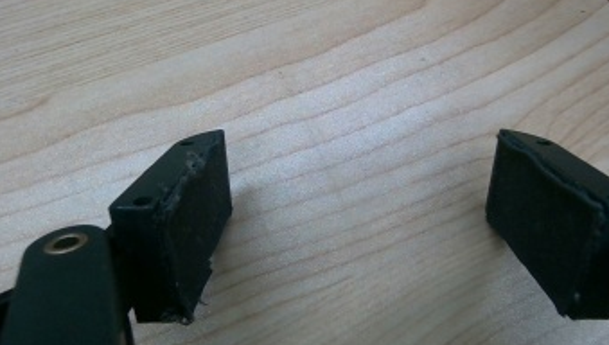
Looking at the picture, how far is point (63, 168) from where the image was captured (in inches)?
4.37

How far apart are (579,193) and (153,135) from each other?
0.343ft

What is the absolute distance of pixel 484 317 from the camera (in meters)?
0.089

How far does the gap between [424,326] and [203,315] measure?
5.2 cm

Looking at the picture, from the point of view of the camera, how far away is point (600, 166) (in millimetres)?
103

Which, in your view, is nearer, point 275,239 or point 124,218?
point 124,218

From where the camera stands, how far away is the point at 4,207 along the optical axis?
107mm

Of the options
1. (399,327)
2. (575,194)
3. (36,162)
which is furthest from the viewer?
(36,162)

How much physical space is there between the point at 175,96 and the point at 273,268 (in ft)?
0.200

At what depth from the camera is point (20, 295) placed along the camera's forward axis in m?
0.054

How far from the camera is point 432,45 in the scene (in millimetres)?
124

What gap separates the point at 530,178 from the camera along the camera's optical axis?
0.248 feet

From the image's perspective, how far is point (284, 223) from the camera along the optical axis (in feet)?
0.332

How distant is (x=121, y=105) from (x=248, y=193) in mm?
49

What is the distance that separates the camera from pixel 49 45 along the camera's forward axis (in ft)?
0.428

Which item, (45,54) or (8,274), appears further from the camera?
(45,54)

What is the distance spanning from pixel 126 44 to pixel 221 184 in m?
0.071

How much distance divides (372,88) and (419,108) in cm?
1.5

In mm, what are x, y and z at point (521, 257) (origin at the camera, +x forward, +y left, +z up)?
(81, -47, -19)

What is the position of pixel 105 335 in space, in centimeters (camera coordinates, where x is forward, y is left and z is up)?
(4.8, 2.4, -1.9)

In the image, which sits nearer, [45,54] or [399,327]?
[399,327]

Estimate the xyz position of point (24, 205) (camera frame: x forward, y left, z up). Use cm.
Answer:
(10.7, 7.3, -0.9)

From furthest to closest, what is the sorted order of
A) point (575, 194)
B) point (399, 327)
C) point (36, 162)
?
point (36, 162)
point (399, 327)
point (575, 194)
